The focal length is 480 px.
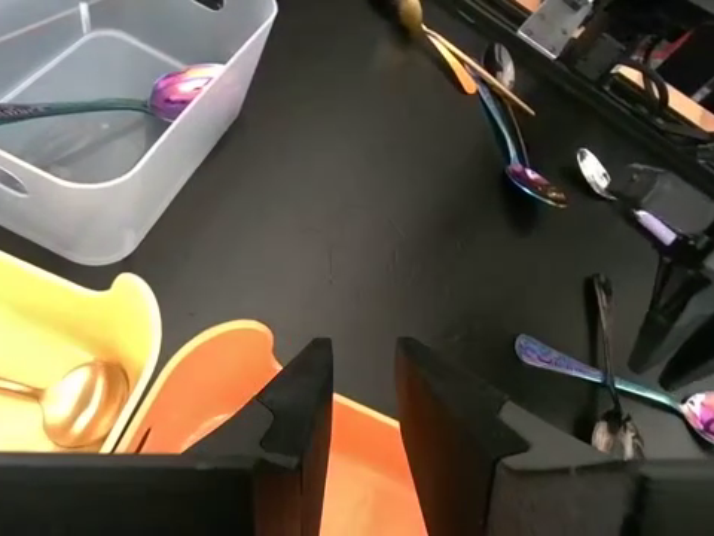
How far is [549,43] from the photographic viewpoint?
1.787 ft

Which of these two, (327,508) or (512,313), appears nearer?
(327,508)

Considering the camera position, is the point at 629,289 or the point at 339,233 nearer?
the point at 339,233

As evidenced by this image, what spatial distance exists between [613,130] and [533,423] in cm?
55.7

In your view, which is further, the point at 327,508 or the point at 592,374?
the point at 592,374

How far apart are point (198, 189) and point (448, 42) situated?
1.095 feet

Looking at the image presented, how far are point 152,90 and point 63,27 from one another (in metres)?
0.08

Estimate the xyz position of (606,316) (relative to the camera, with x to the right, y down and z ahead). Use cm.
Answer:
(19.0, 3.7, 38.5)

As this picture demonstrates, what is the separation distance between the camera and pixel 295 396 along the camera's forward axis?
73mm

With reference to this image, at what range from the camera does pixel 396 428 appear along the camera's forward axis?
21.5 cm

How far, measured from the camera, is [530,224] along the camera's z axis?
40.8 centimetres

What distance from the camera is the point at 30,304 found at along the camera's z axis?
206 mm

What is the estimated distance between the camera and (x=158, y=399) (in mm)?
162

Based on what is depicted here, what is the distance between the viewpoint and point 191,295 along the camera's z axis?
0.27 meters

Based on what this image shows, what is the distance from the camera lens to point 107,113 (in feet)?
0.99

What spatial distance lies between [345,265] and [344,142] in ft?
0.37

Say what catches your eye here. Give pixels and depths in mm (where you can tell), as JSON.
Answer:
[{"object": "clear bin", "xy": [186, 157]}, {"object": "iridescent purple-teal spoon", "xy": [179, 91], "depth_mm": 295}, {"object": "gold spoon", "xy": [81, 398], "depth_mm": 202}]

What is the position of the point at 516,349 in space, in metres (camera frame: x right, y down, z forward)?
(0.107, 0.055, 0.335)
